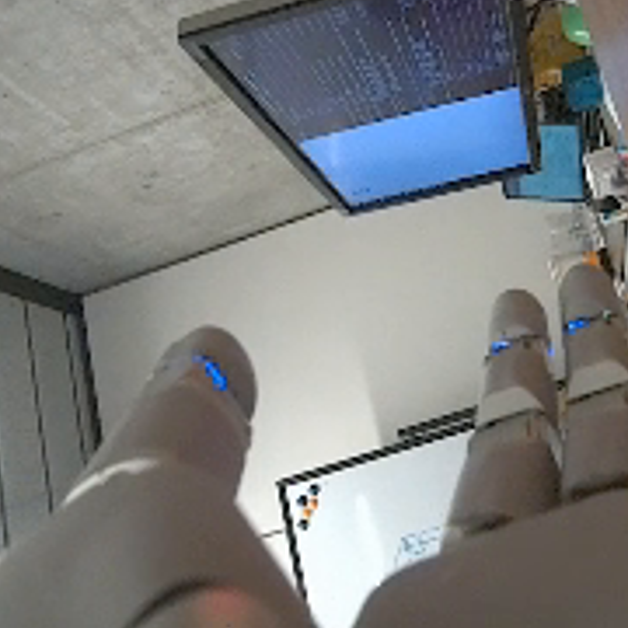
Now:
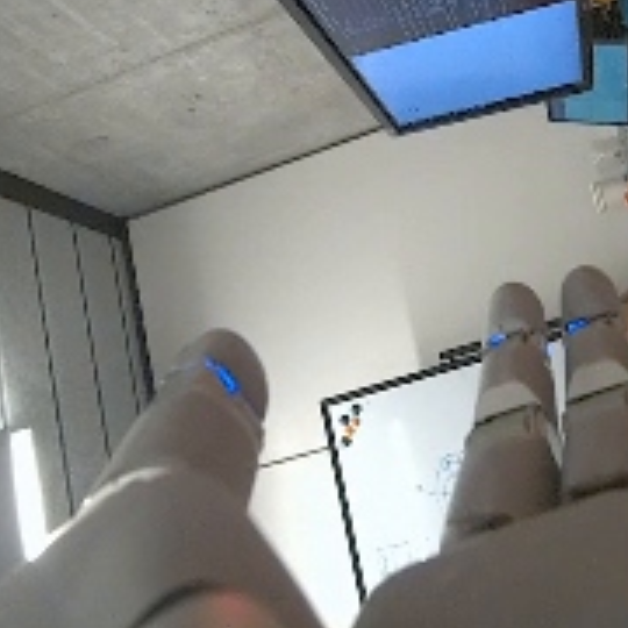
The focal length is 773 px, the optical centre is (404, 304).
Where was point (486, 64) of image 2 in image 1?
[434, 147]
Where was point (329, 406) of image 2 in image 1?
[287, 487]
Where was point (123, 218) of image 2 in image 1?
[78, 294]
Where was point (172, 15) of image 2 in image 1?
[126, 95]
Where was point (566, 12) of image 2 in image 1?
[510, 98]
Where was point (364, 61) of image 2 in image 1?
[313, 144]
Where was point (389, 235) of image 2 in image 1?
[348, 310]
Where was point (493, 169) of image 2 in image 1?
[452, 243]
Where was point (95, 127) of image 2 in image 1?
[48, 204]
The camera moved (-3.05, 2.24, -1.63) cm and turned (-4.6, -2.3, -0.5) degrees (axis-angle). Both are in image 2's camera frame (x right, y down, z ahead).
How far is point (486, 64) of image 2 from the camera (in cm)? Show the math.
Match in image 1: (434, 147)
Lens distortion: small, but non-square pixels can throw off triangulation
Depth ≈ 123.3 cm
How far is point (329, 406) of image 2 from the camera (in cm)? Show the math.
Match in image 1: (287, 487)
Lens distortion: small, but non-square pixels can throw off triangulation
Depth ≈ 209.5 cm
